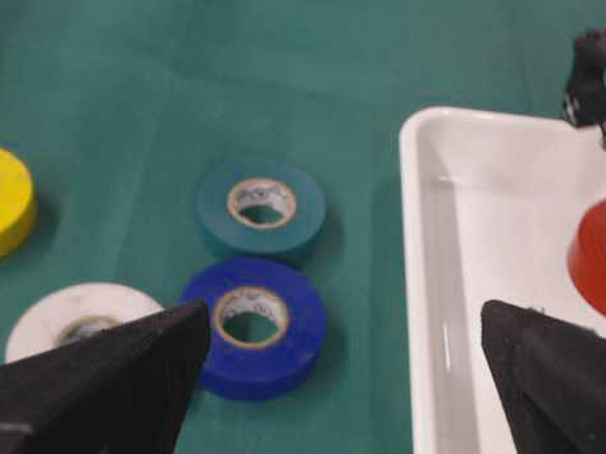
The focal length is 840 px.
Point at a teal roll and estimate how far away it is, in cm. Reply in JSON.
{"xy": [244, 192], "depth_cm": 45.9}
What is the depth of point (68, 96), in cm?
50.4
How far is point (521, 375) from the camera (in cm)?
13.0
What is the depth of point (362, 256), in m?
0.46
